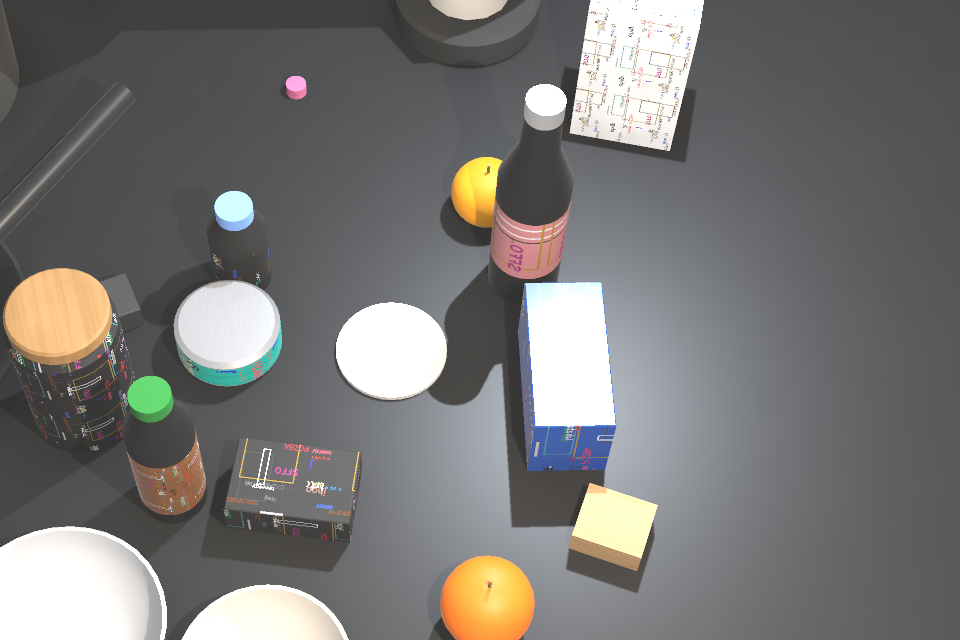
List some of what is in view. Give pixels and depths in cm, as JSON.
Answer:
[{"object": "jar", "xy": [69, 357], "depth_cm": 112.9}, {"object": "box", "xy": [635, 69], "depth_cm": 135.3}]

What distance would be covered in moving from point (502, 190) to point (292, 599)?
348 mm

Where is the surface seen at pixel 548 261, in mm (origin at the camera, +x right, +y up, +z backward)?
(56, 48, -1293)

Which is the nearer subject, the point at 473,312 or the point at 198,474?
the point at 198,474

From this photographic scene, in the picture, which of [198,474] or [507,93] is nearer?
[198,474]

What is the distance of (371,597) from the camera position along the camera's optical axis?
1194mm

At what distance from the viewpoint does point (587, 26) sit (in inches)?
51.99

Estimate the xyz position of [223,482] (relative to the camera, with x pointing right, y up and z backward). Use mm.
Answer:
(-200, -127, -1238)

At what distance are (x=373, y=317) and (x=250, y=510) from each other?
0.697 feet

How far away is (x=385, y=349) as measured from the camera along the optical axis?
130.5 cm

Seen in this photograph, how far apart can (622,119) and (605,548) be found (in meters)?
0.409

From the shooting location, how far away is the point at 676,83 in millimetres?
1358

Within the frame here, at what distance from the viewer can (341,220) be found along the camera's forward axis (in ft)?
4.516

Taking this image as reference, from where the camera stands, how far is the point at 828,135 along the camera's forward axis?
4.773 feet

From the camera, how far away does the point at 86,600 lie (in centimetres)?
117.6

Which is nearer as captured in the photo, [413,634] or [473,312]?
[413,634]

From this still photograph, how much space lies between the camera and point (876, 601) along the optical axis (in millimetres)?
1213

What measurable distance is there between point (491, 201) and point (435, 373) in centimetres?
15.6
